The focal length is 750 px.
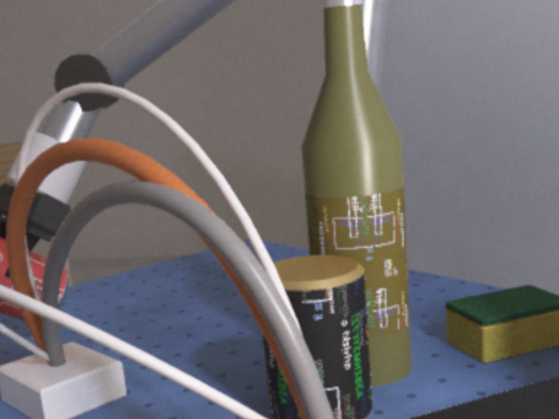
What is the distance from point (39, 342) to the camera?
58.1 centimetres

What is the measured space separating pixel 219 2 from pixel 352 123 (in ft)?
0.697

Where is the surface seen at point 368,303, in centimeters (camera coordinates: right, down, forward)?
(6.6, 7.1, 55.9)

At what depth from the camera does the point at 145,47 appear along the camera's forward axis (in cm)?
70.0

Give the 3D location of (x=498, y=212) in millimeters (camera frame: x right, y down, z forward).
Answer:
(310, 5, 1063)

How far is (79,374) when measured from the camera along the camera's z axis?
0.563 m

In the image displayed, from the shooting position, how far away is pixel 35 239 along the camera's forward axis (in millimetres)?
677

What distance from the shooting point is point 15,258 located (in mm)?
552

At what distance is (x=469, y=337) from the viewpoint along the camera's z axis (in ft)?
1.998

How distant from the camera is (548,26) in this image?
959 millimetres

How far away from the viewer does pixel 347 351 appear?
49.3 centimetres

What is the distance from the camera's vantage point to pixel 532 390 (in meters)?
0.525

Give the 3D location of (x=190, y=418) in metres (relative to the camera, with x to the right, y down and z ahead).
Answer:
(-0.066, 0.155, 0.544)
